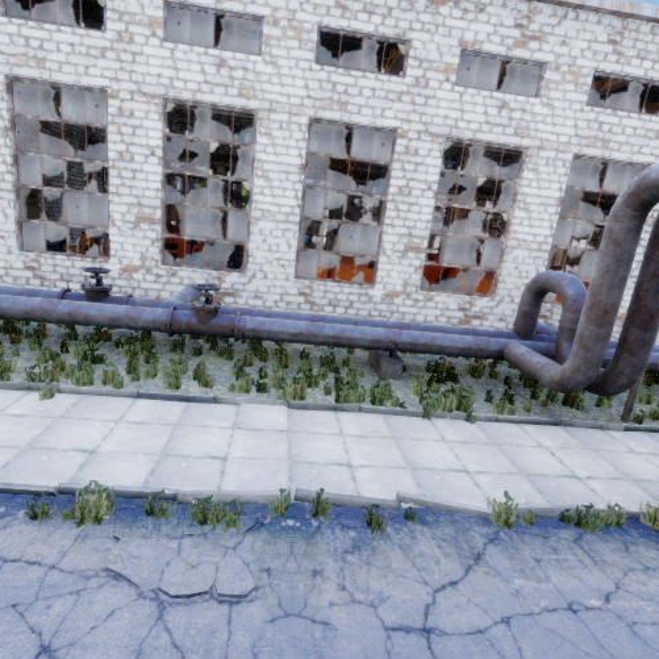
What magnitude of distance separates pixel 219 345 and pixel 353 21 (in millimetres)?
10539

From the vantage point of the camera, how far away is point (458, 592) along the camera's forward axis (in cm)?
465

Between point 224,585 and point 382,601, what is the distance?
1653 millimetres

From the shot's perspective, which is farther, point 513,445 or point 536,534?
point 513,445

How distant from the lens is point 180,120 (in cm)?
2926

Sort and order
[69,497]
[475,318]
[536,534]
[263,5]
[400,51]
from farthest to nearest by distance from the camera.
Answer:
[400,51] → [475,318] → [263,5] → [536,534] → [69,497]

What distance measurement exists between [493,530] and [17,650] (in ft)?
17.6

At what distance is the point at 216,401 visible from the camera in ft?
27.7

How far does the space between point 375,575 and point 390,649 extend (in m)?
0.84

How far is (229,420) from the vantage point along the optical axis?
7845 millimetres

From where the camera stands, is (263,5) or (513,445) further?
(263,5)

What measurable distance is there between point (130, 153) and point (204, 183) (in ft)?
234

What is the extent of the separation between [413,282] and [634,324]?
744 cm

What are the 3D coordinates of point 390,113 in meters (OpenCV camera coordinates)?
(1.91, -6.89, 13.60)

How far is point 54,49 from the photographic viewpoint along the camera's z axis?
39.9 feet

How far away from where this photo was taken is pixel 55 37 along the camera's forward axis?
39.7 ft

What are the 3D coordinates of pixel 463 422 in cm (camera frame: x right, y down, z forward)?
(283, 199, 900)

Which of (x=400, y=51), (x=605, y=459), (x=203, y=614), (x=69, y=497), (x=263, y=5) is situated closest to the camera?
(x=203, y=614)

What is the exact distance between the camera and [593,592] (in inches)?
193

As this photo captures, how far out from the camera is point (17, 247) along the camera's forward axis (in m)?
13.4

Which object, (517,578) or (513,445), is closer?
(517,578)

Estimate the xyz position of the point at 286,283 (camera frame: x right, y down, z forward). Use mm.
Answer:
(-1530, -1592, 14599)

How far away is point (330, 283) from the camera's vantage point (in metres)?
14.8
